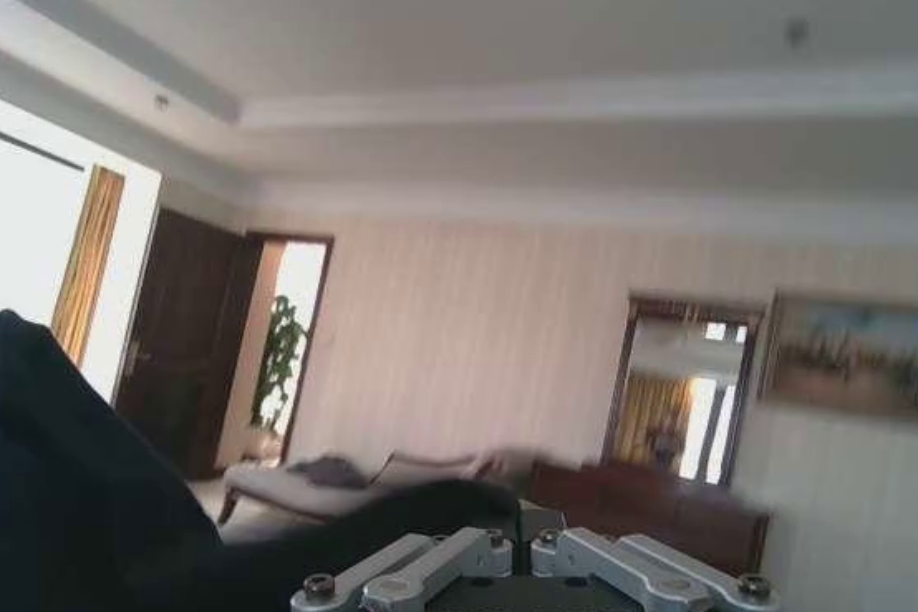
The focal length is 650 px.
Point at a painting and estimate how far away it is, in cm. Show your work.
Position in the image: (854, 355)
Edge pixels: (846, 415), (862, 300)
Size in pixels = sqrt((862 - 846)**2 + (415 - 300)**2) = 116 px
Real size ~ 57.5 cm
Distance from the camera = focal length * real size / size in pixels = 650 * 57.5 / 116 = 322.2 cm
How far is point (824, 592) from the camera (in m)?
3.105
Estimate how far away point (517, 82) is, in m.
3.006
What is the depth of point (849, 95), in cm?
245.3
